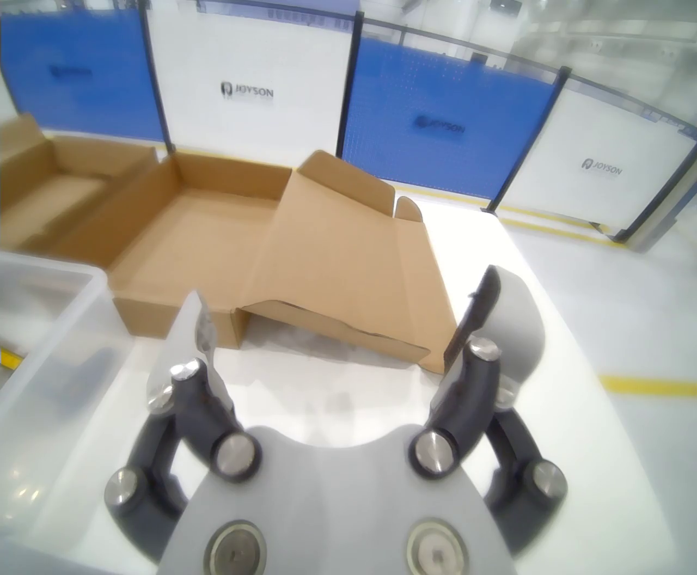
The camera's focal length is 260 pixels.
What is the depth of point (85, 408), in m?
0.212
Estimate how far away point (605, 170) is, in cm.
224.6
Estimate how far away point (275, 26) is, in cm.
169.6
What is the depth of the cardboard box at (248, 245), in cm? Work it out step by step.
True size ≈ 48.9 cm
Opposite edges: (79, 225), (438, 269)
Size in the image = √((438 - 79)² + (269 - 225)²) = 362 px
Distance = focal length · true size / size in the image = 260 · 48.9 / 362 = 35.1 cm
